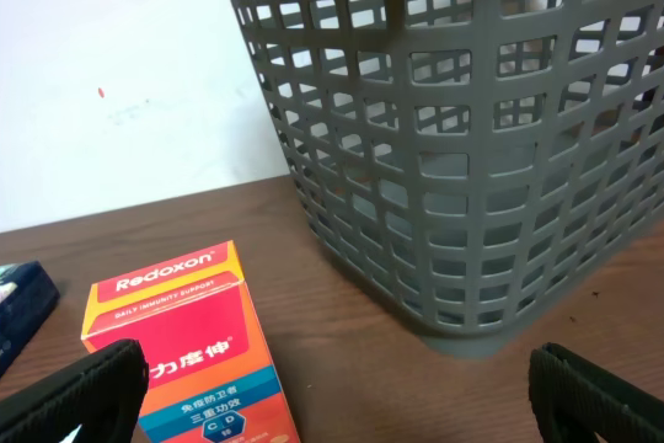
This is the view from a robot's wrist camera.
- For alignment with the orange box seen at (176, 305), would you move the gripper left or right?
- Aligning the TCP with the orange box requires a shift to the left.
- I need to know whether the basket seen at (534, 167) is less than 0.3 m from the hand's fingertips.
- Yes.
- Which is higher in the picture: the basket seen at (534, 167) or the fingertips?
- The basket seen at (534, 167) is higher in the picture.
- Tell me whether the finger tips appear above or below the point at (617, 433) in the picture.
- In the picture, the finger tips are above the point at (617, 433).
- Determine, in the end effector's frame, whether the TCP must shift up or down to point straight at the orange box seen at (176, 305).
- In the gripper's frame, the vertical direction toward the orange box seen at (176, 305) is down.
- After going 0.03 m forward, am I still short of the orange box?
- Yes.
